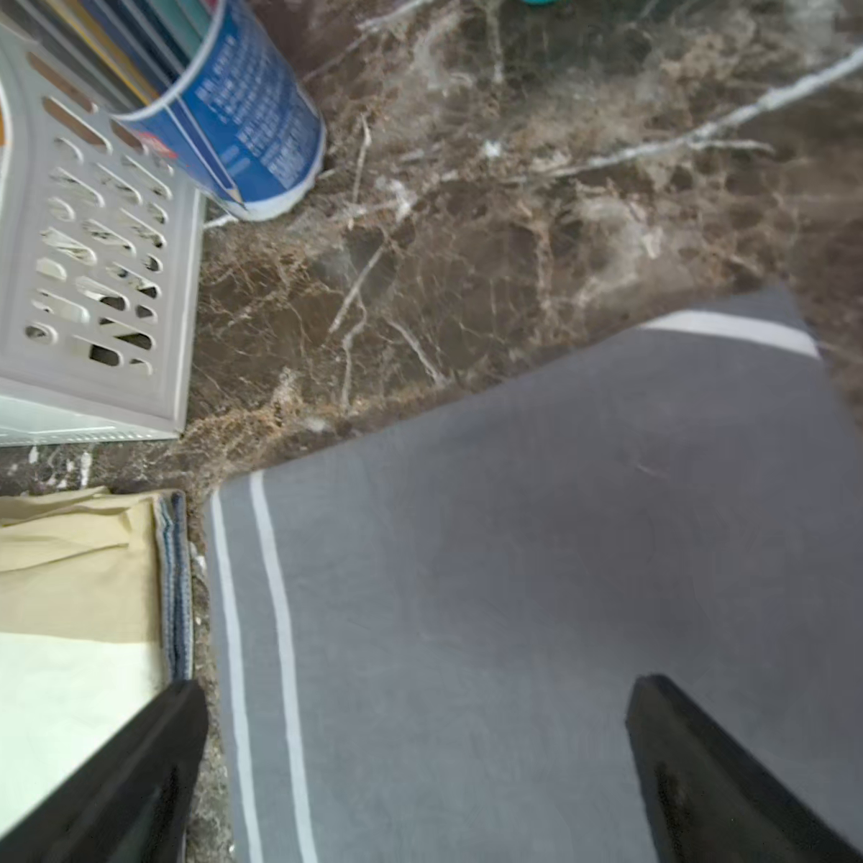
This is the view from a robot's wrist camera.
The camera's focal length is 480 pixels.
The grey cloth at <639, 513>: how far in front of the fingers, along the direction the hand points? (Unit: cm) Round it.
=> 7cm
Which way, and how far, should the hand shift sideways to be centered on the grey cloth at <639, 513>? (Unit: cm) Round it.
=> Right 8cm
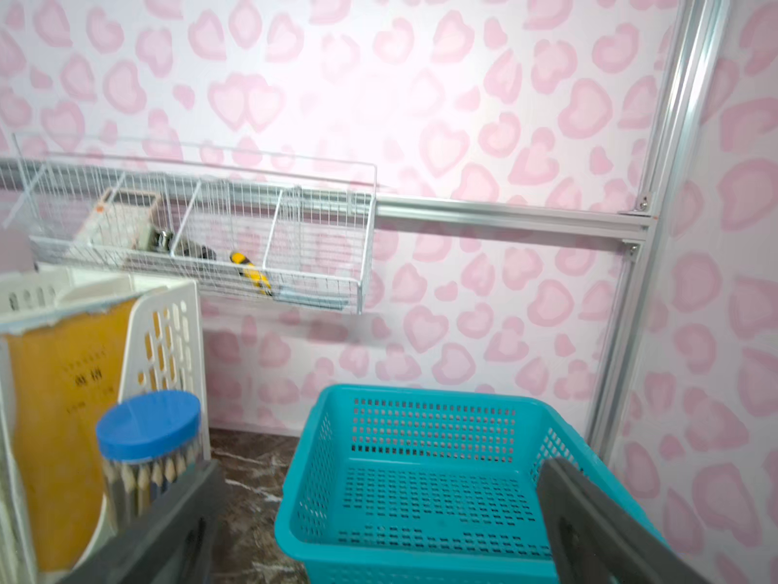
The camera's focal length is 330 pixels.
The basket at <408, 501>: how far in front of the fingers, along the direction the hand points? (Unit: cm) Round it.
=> 22cm
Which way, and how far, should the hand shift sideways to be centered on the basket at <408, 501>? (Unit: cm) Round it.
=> Right 4cm
